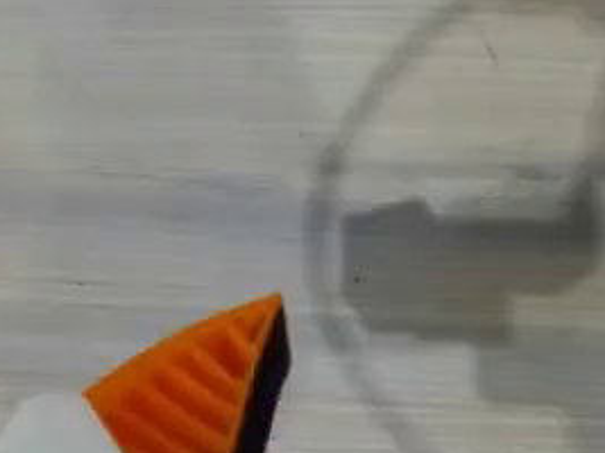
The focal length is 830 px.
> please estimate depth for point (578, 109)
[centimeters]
28.8 centimeters.
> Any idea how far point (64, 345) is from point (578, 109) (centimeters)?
It comes to 22.4 centimeters.
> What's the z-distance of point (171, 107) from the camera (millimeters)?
The camera is 325 millimeters from point (171, 107).
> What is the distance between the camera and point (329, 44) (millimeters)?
Roughly 305 millimeters from the viewpoint.
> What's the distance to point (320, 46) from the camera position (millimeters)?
Looks like 306 millimeters.
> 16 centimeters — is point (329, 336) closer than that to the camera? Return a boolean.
false
